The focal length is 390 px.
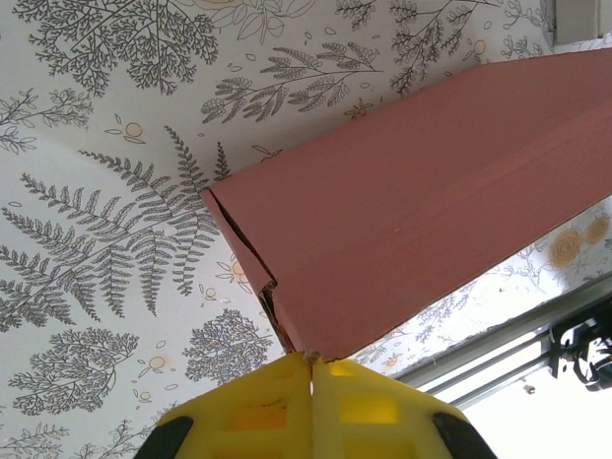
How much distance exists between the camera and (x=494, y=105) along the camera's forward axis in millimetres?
169

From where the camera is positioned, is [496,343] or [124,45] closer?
[124,45]

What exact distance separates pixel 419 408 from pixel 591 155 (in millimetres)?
108

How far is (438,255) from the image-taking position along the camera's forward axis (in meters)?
0.107

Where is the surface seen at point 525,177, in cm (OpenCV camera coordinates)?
(6.9, -1.6, 12.0)

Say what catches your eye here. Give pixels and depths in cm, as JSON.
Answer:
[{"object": "paper box", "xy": [411, 191], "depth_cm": 12.7}]

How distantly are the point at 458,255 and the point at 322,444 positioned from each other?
69mm

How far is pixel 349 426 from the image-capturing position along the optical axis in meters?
0.060

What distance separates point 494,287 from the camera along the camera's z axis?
13.08 inches

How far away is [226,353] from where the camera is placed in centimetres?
25.9

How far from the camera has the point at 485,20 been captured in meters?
0.245

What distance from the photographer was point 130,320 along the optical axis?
0.749 feet

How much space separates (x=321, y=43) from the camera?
0.215 m

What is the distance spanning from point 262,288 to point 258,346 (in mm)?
173

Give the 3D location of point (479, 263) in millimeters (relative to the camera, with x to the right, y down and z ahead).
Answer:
(47, 9, 103)

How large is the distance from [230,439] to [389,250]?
6.8cm

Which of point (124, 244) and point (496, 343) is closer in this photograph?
point (124, 244)
